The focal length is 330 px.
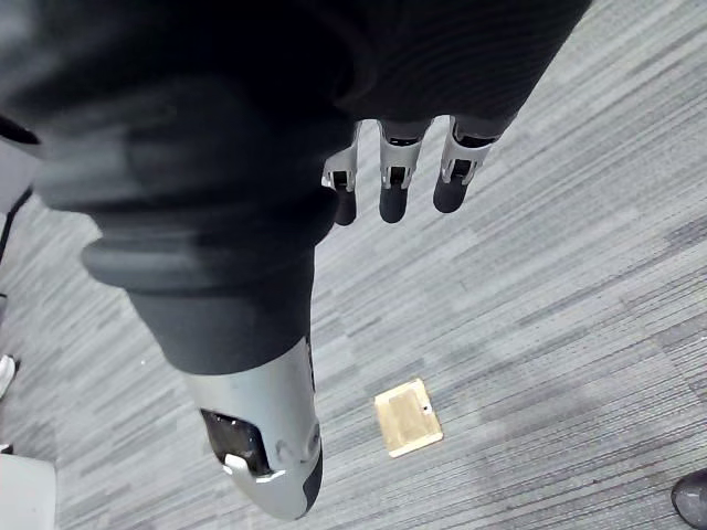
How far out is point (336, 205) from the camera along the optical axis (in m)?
0.064

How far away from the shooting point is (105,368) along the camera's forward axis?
129.2 centimetres

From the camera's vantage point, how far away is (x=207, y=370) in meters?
0.063

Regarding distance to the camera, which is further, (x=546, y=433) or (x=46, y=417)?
(x=46, y=417)

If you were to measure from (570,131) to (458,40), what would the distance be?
0.758 metres

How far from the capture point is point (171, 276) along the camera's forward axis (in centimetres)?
4.8

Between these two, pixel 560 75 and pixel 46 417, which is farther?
pixel 46 417

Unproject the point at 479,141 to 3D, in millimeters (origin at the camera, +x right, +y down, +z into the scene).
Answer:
(52, -52, 128)

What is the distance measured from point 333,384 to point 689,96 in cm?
82.5

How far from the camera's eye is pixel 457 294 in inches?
25.12

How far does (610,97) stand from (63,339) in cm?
218.2

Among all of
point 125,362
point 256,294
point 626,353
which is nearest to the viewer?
point 256,294

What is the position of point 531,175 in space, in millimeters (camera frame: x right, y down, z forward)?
(359, -195, 642)

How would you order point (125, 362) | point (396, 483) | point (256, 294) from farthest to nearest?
point (125, 362)
point (396, 483)
point (256, 294)

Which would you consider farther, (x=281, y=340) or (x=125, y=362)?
(x=125, y=362)

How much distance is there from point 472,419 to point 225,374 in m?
0.586

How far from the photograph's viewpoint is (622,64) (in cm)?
61.9

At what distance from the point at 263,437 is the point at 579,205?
0.680 metres

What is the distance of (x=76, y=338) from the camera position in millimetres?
1523

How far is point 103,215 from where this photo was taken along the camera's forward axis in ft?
0.145

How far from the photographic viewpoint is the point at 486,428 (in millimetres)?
540

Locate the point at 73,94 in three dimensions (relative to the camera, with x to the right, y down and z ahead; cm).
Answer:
(-2.8, -1.9, 3.4)

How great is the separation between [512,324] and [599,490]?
0.251 m
